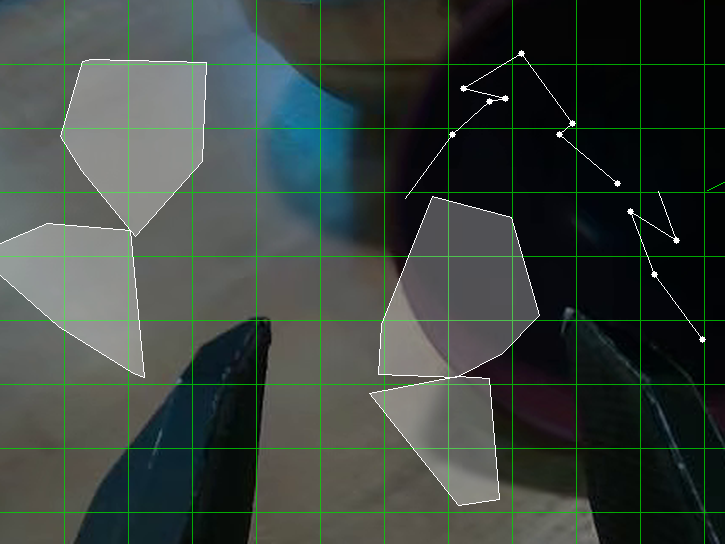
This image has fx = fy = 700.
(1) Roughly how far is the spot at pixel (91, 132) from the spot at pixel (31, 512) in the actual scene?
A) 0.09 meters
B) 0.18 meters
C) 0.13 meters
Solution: B
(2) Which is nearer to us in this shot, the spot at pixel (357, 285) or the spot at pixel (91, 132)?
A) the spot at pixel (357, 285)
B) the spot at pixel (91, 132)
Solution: A
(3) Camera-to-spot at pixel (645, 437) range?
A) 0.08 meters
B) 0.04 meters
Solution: A
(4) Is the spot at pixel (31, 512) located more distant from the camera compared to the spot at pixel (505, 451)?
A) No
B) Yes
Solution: B
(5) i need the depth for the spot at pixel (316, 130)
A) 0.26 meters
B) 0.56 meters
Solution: A
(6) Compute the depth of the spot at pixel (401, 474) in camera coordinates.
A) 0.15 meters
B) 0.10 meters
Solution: A
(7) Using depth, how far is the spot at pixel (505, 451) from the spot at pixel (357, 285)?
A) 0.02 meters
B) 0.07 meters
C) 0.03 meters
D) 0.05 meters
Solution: B
